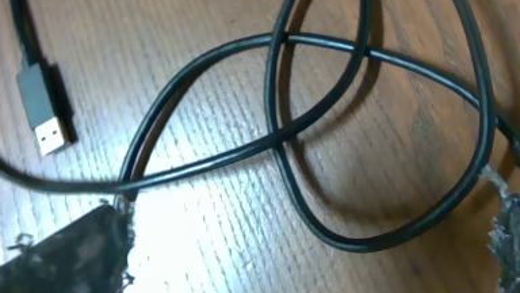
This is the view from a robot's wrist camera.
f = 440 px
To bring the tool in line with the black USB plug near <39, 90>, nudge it left.
